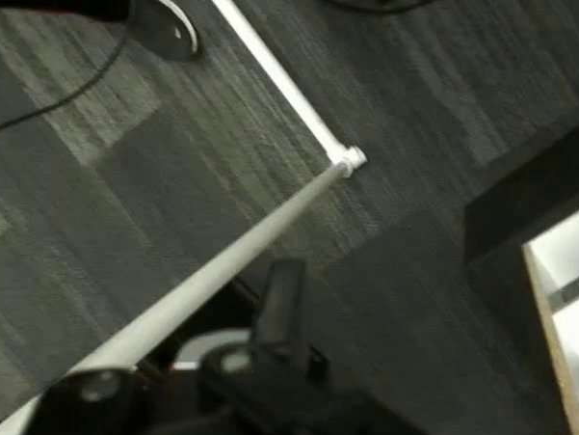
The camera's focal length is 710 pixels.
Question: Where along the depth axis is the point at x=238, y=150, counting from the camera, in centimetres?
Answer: 143.9 centimetres.

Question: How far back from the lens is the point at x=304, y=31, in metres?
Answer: 1.366 metres.

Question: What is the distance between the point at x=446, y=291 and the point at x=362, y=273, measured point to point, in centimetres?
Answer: 17.6 centimetres.

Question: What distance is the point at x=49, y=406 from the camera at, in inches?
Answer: 4.1 inches.

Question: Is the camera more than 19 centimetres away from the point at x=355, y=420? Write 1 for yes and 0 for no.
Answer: 0

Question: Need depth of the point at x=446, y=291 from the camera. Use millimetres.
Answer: 1399 millimetres.

